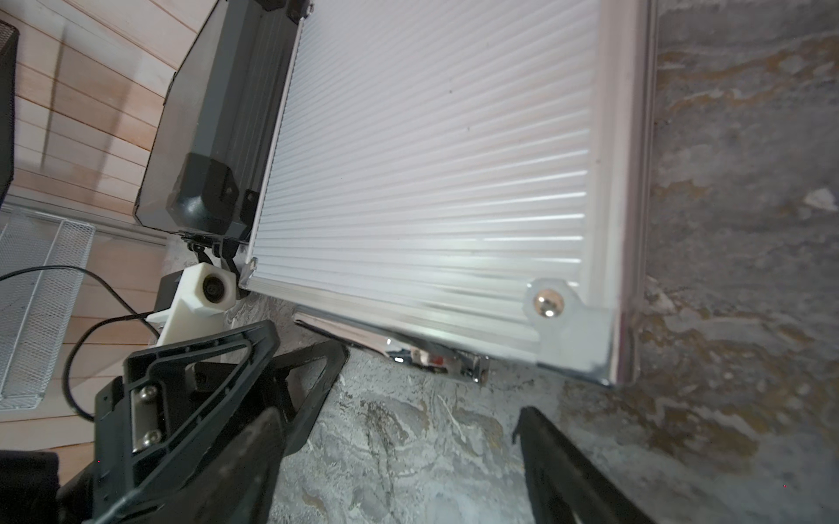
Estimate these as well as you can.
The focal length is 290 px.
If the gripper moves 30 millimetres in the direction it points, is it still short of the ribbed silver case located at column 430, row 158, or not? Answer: Yes.
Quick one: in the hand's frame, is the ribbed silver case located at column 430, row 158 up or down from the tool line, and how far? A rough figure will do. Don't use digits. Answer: Up by seventy millimetres.
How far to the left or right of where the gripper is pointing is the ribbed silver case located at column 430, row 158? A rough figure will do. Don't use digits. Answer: Right by nine millimetres.
